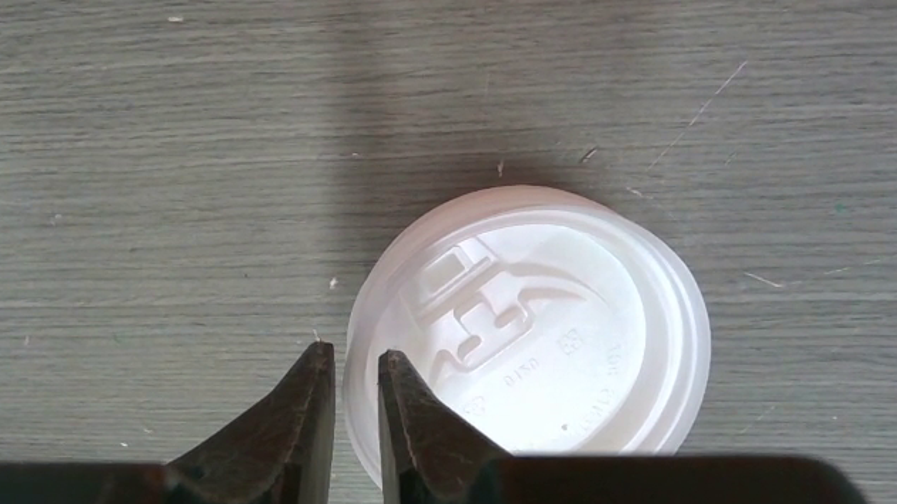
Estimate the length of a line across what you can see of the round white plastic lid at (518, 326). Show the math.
Actual span ~ 9.8 cm
Edge pixels: (347, 346), (704, 306)
Span in the image = sqrt((704 - 347)**2 + (346 - 306)**2) = 359 px
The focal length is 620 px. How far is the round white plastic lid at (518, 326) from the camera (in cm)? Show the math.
Depth = focal length * actual span / span in the image = 620 * 9.8 / 359 = 16.9 cm
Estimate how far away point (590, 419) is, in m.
0.175
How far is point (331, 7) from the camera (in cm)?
17.1
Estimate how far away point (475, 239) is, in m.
0.163
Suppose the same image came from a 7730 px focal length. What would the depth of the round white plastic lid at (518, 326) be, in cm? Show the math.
Depth = focal length * actual span / span in the image = 7730 * 9.8 / 359 = 211.0 cm
